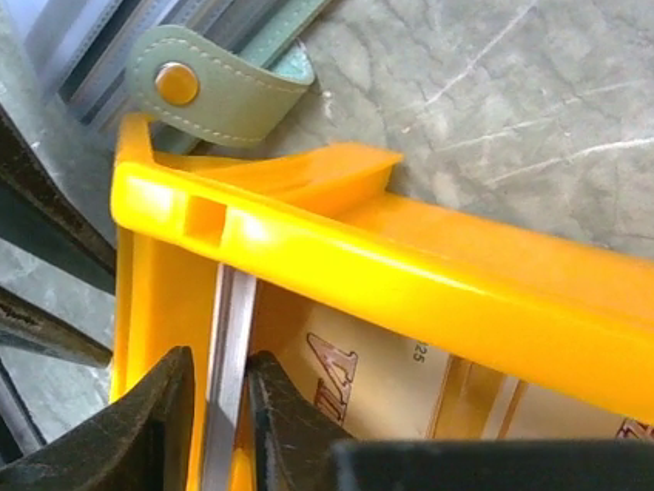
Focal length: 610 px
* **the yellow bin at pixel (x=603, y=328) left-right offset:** Right: 2 in
